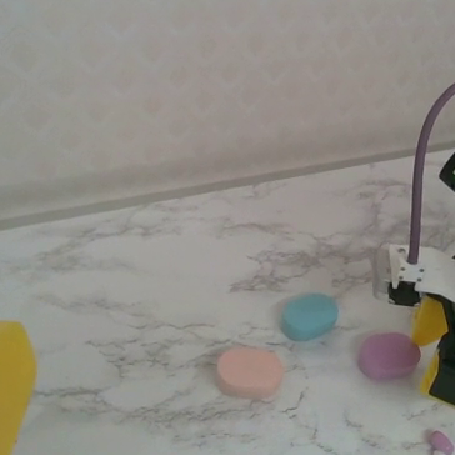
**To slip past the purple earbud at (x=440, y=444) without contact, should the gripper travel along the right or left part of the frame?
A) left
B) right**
A) left

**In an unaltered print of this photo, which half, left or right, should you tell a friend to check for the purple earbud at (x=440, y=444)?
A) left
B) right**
B) right

